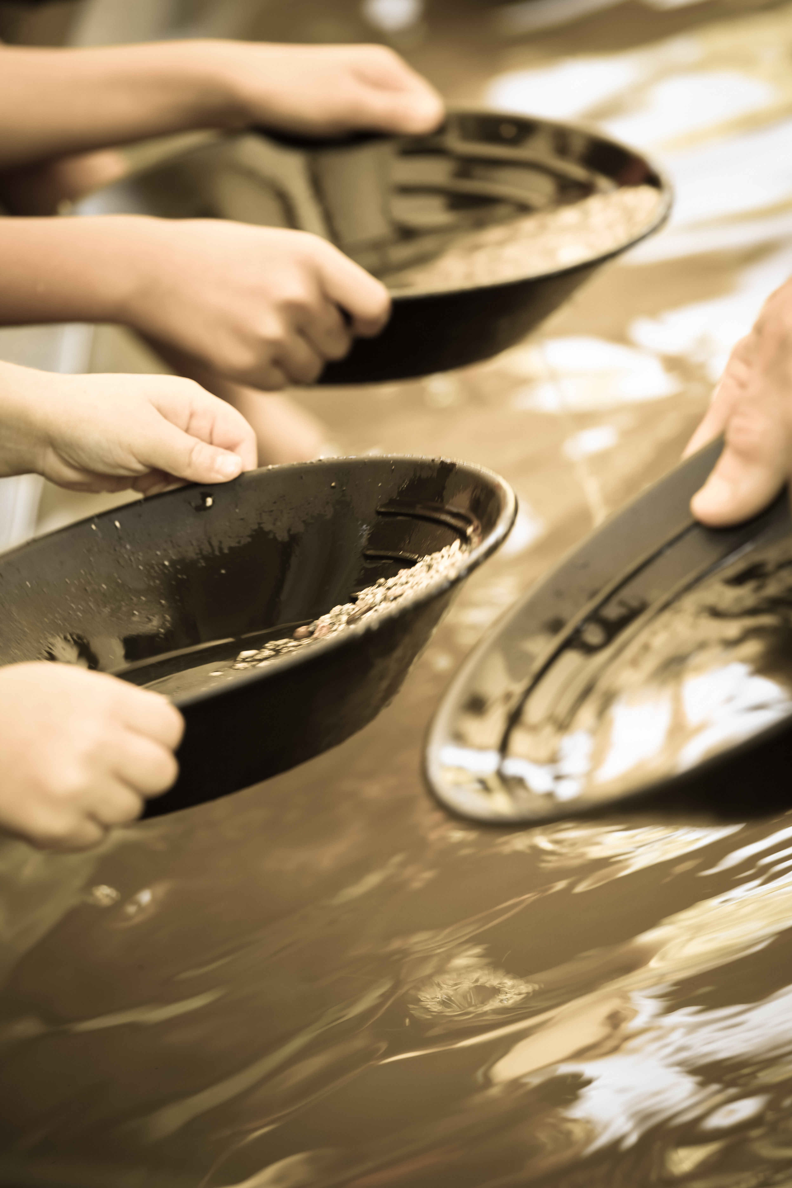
* **approx. length of the dark plastic pan located at (407, 216):** 29 cm.
